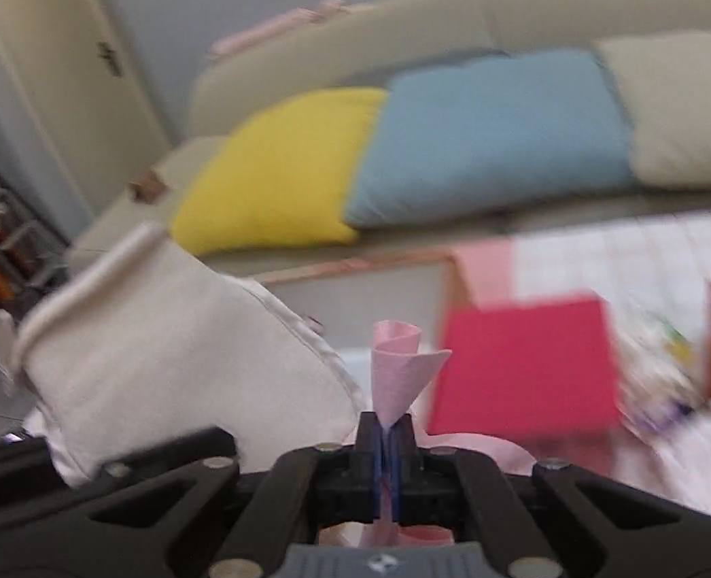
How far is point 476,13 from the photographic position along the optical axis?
3.766 ft

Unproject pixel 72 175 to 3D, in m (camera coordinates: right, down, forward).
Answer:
(-1.534, -0.619, 2.401)

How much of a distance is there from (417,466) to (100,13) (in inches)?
136.15

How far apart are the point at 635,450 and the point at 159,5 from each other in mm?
1899

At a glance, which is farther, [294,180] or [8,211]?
[8,211]

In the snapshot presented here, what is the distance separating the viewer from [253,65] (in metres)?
1.44

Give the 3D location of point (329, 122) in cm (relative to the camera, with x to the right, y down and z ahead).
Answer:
(-5.1, -30.9, 91.1)

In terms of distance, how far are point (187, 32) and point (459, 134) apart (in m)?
1.34

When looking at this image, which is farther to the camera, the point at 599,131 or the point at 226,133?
the point at 226,133

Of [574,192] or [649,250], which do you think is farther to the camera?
[574,192]

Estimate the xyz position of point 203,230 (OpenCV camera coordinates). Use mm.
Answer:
(-276, -107, 892)

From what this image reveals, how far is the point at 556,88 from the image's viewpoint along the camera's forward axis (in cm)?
71.2

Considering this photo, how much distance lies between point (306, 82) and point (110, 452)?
138.6cm

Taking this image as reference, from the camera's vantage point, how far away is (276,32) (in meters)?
1.46

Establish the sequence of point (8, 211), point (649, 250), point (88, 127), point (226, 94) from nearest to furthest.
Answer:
point (649, 250), point (226, 94), point (8, 211), point (88, 127)

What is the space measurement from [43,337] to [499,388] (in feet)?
0.86

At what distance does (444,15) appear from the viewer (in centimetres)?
118.3

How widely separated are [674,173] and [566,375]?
41.1 centimetres

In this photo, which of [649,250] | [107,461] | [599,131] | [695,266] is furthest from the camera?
[599,131]

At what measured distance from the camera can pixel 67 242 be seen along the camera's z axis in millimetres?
2369

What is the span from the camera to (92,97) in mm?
2565

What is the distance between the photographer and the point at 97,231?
45.34 inches

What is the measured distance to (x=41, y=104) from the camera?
219.9cm
